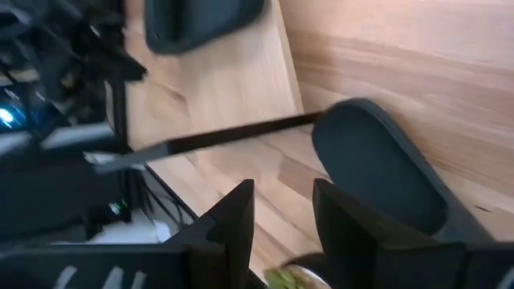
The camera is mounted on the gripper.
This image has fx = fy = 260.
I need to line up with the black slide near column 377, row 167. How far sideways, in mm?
Right by 100 millimeters
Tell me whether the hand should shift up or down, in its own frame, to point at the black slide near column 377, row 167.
Down
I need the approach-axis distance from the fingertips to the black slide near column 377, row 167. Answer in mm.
127 millimeters
